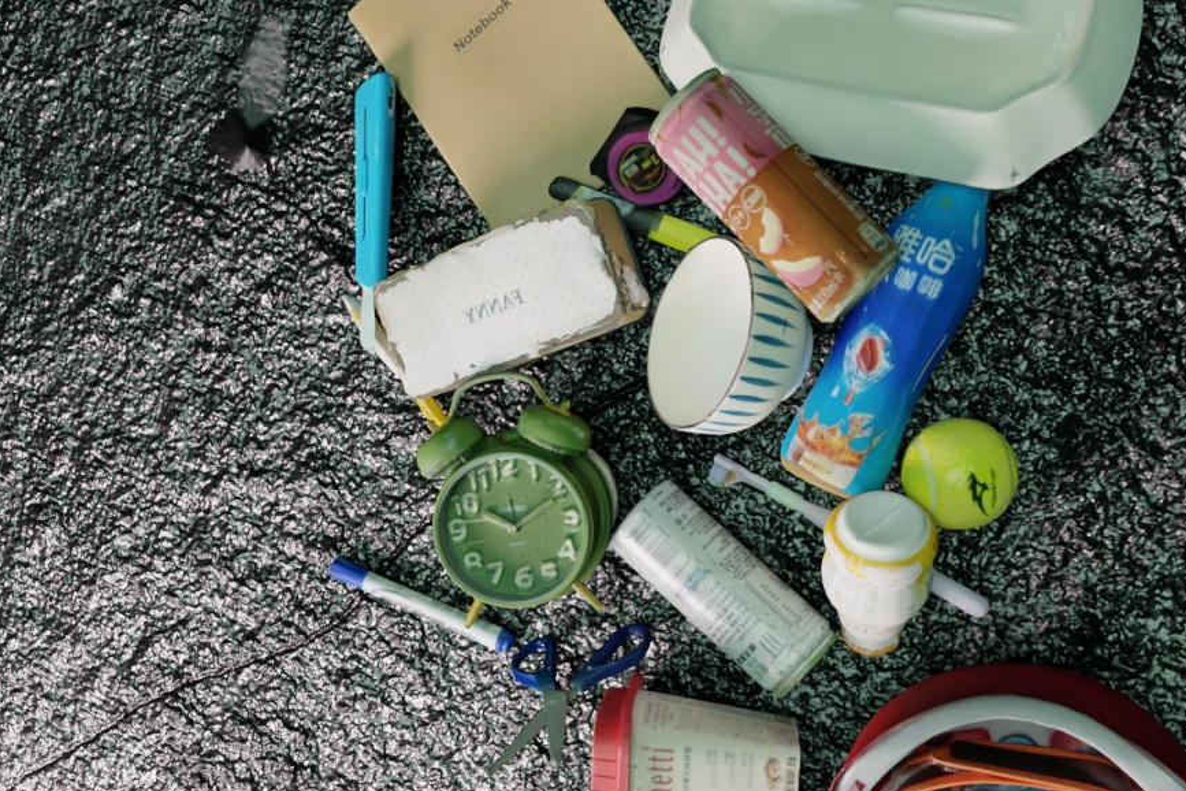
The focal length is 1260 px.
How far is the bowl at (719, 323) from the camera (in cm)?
75.4
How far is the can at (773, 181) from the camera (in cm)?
69.3
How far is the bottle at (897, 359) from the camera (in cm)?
73.0
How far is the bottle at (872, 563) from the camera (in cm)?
73.5
